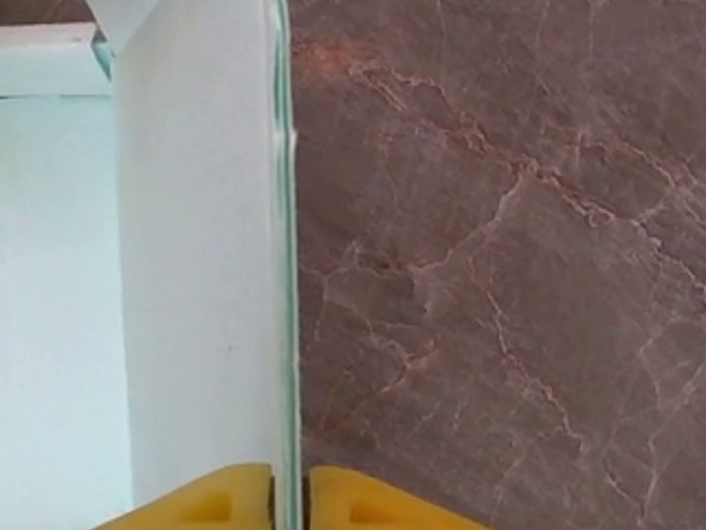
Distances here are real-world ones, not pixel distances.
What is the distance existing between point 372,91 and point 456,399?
0.283 feet

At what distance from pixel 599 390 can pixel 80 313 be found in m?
0.140

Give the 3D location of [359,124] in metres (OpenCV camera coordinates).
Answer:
(0.002, -0.039, 0.233)

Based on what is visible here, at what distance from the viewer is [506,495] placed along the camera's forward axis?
9.42 inches

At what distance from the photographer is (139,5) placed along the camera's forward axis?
0.170 metres

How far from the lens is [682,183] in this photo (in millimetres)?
237

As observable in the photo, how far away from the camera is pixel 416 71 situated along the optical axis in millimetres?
233

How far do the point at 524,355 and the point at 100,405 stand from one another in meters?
0.113

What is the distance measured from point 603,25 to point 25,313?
0.173 metres

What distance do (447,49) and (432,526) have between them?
6.89 inches

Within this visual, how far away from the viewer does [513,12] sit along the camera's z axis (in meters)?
0.233

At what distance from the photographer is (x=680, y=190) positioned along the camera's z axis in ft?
0.778

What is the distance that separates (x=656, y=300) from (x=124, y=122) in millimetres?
149

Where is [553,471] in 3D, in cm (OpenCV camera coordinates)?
(5.3, 5.5, 23.9)

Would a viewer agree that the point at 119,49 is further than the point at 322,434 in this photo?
No

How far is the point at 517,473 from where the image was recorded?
0.239m

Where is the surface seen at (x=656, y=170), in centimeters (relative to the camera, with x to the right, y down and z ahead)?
(8.2, -2.6, 23.7)

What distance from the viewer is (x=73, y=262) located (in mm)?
222

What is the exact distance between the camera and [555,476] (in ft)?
0.786

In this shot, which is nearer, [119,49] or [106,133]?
[119,49]
